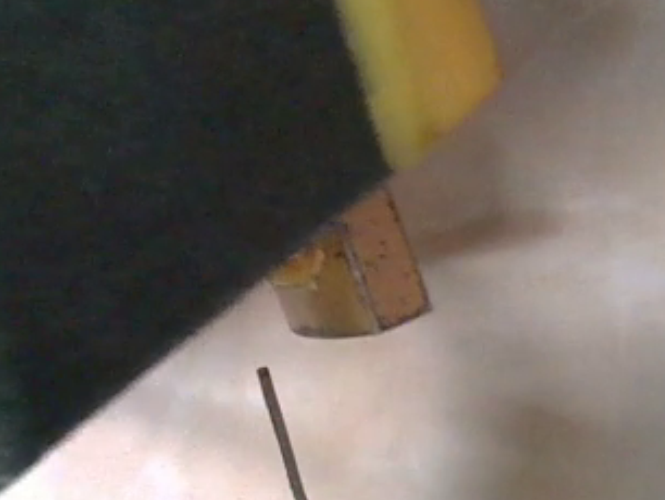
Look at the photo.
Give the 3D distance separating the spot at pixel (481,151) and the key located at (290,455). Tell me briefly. 53 mm
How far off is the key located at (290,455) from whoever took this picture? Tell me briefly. Looks like 127 mm.
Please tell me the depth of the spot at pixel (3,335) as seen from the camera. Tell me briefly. Maybe 48 mm.
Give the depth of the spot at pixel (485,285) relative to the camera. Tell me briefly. The depth is 117 mm.
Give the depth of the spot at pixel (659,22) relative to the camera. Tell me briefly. 112 mm, roughly.
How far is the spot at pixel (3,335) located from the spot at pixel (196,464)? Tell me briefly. The distance is about 97 mm.
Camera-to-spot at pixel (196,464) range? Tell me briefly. Close to 140 mm.
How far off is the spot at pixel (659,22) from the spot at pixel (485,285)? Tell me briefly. I get 41 mm.
